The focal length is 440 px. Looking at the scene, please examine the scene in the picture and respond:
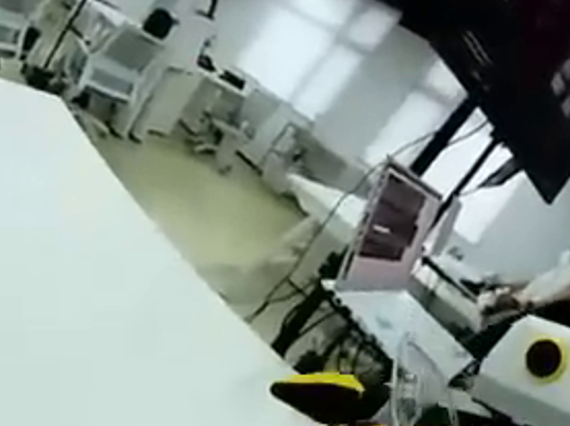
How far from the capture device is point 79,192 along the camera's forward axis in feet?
2.29

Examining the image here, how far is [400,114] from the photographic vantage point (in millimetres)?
4519

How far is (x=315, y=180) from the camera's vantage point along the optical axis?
466.6 centimetres

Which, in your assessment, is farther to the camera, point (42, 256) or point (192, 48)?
point (192, 48)

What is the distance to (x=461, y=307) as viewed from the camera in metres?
1.72

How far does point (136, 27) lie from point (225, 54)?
3.06 m

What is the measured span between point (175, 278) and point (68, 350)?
275 mm

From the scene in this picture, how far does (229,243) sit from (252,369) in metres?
2.44

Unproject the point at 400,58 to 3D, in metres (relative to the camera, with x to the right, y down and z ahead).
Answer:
(1.233, -1.758, 4.581)

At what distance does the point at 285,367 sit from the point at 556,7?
28.66 inches

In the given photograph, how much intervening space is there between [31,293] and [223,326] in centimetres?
29.6

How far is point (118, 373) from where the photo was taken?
42.5cm

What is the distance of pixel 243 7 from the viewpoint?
535.5cm

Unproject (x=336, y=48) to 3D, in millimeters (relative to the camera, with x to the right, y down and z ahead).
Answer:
(533, -1933, 4852)

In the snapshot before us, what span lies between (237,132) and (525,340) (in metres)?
4.26

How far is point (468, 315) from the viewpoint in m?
1.70

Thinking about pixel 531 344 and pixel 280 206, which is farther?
pixel 280 206

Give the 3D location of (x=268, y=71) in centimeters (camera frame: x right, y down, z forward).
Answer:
(-25.5, -170.7, 511.8)

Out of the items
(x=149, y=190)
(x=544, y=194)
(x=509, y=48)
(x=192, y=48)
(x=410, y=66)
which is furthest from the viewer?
(x=410, y=66)

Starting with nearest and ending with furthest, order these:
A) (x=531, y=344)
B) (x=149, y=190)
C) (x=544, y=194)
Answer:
(x=531, y=344), (x=544, y=194), (x=149, y=190)

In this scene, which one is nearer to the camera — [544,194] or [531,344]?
[531,344]

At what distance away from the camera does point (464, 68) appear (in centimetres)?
56.6

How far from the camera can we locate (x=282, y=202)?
4.82m
